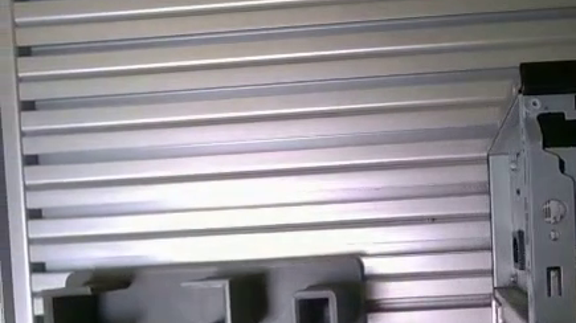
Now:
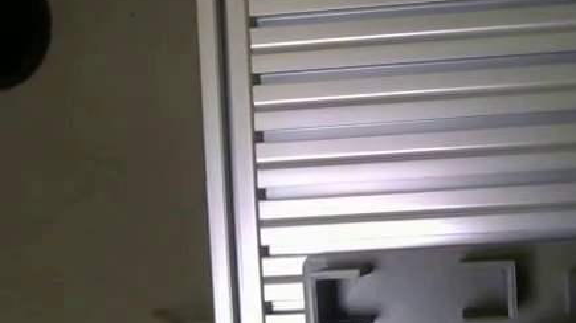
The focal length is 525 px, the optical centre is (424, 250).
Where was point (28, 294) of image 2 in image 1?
out of view
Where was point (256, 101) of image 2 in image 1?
[23, 126]
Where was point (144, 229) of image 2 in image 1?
hidden
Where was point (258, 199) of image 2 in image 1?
[29, 218]
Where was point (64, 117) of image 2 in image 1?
out of view
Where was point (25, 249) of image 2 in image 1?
out of view
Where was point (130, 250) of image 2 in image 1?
hidden
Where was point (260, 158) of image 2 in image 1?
[28, 180]
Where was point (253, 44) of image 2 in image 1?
[21, 72]
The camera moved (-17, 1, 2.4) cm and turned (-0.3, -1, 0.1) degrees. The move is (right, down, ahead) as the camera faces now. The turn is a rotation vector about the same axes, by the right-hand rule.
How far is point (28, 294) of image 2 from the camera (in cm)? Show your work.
In image 1: out of view, so can't triangulate
Depth by eye ≈ 122.2 cm
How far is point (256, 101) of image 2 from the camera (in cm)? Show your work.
In image 1: (23, 126)
Lens distortion: too large to triangulate
Depth by eye ≈ 36.1 cm
